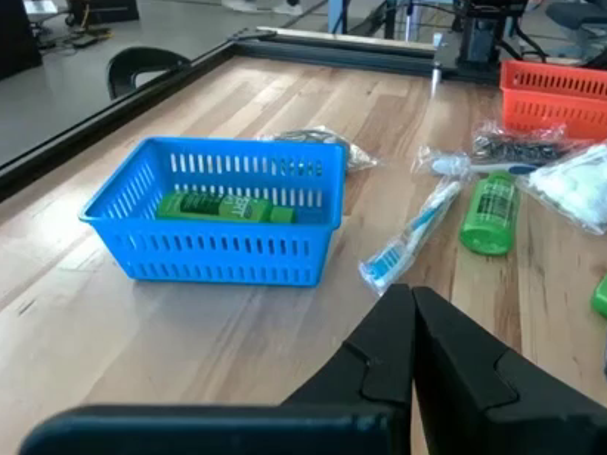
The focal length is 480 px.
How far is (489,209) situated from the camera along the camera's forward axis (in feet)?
1.16

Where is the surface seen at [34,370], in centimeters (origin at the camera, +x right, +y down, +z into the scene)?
(-14.6, 7.8, 28.1)

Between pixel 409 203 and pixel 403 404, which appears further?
pixel 409 203

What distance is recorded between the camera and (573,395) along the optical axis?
0.186 feet

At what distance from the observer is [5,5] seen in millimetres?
3183

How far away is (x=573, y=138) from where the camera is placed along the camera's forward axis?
0.47m

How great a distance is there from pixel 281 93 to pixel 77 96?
2750 millimetres

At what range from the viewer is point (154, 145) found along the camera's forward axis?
1.262ft

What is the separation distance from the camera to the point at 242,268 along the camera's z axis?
316 millimetres

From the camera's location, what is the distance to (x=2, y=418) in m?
0.26

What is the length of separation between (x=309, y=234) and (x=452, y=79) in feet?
1.58

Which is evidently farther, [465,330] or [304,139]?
[304,139]

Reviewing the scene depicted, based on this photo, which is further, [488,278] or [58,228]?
[58,228]

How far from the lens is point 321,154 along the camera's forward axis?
0.37m

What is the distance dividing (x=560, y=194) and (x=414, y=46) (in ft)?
1.51

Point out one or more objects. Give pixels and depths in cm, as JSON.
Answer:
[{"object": "wrapper", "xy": [408, 244], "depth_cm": 34.3}]

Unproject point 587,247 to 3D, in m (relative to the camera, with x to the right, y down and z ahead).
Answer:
(0.221, 0.015, 0.347)

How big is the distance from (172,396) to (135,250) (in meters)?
0.10
